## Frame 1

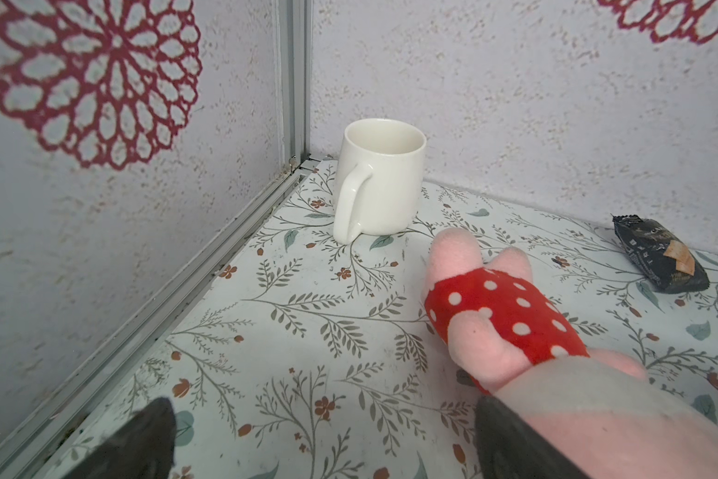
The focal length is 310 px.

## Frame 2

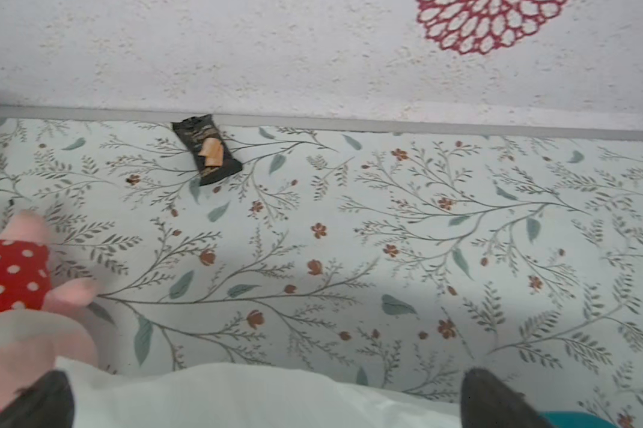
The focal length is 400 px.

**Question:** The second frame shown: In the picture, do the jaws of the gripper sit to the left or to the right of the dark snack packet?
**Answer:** Right.

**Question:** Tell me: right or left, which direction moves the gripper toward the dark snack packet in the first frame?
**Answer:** Right.

